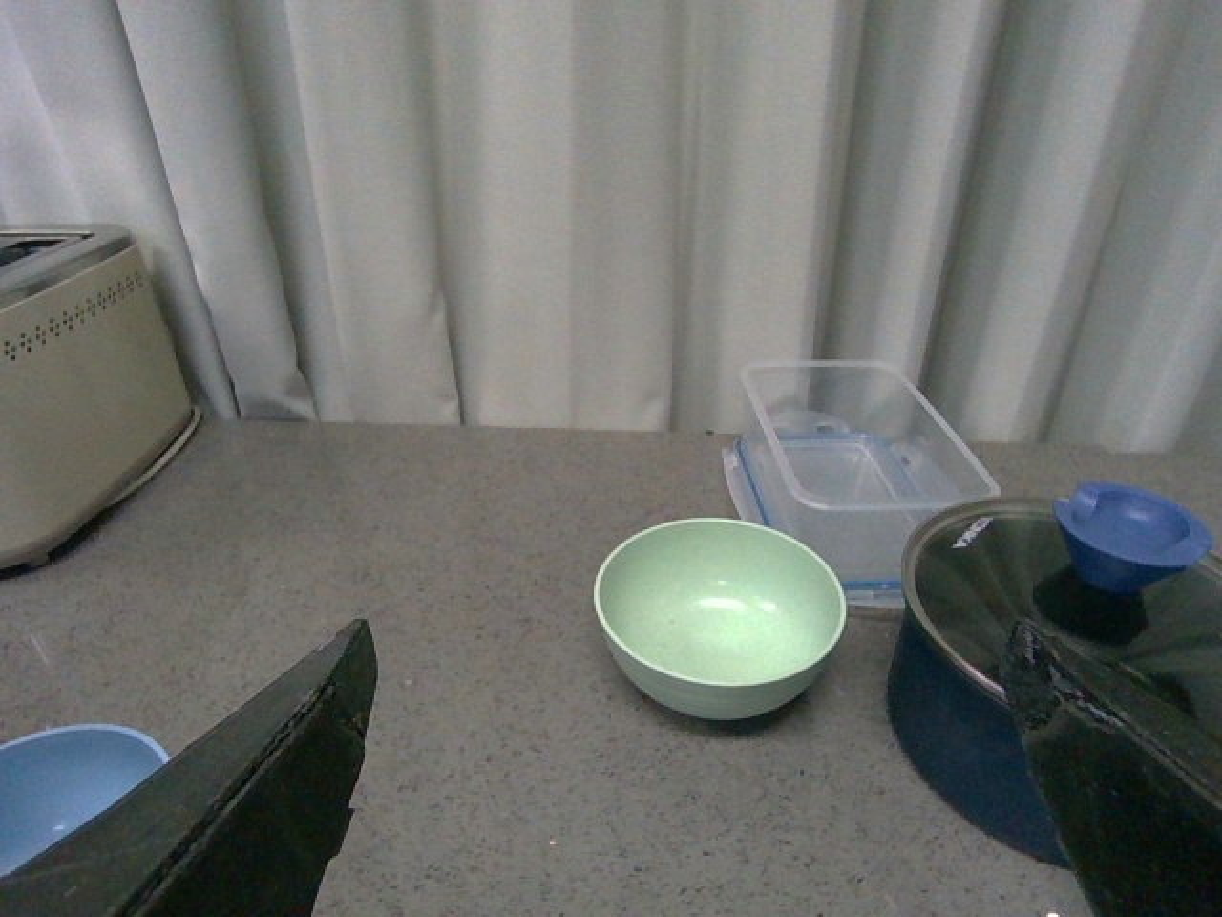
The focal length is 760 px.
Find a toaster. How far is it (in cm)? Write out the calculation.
Location: (96, 402)
Edges: (99, 226), (99, 512)
Size in the image = 512 - 226 = 286 px
True size ≈ 22.9 cm
Depth = focal length * true size / size in the image = 760 * 22.9 / 286 = 60.9 cm
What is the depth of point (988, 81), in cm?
55.2
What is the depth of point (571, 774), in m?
0.38
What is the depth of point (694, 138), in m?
0.58
